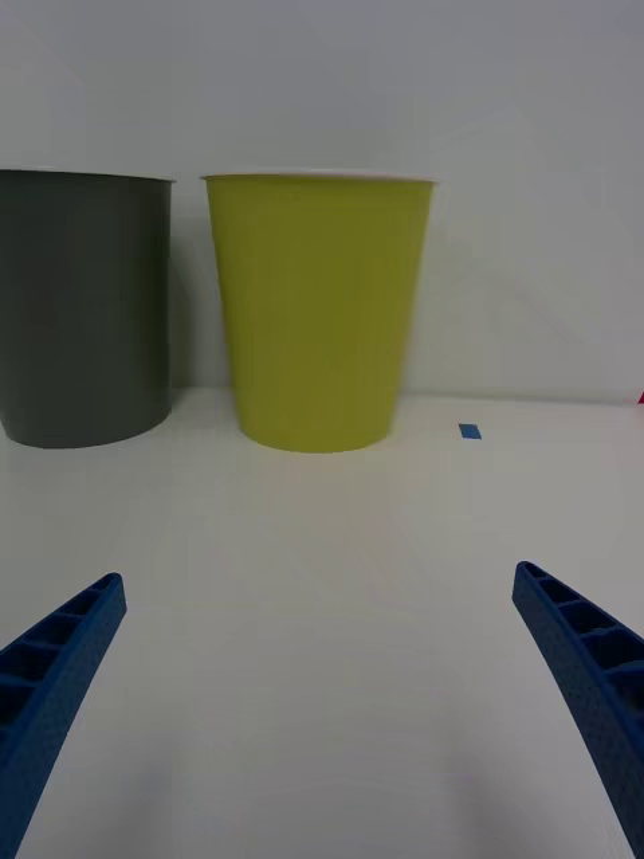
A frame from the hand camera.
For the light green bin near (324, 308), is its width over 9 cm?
Yes
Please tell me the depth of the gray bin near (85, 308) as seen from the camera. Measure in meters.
0.425 m
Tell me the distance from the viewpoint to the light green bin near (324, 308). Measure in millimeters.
419 mm
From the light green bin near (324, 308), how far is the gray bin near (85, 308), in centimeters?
19.4 cm
